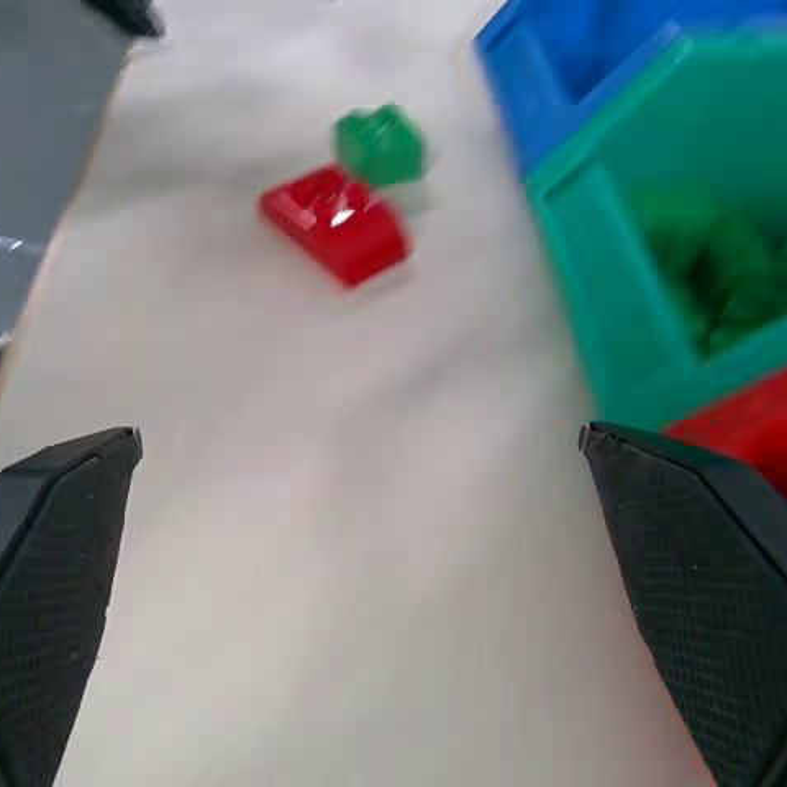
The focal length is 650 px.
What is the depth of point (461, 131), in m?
0.313
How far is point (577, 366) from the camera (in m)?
0.214
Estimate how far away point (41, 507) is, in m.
0.069
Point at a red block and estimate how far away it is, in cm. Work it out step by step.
Position in the image: (327, 212)
Opposite edges: (309, 254), (366, 188)
Size in pixels = sqrt((366 - 309)^2 + (254 - 188)^2) = 87 px
Physical size ≈ 3.6 cm
Depth = focal length * physical size / size in pixels = 650 * 3.6 / 87 = 26.9 cm
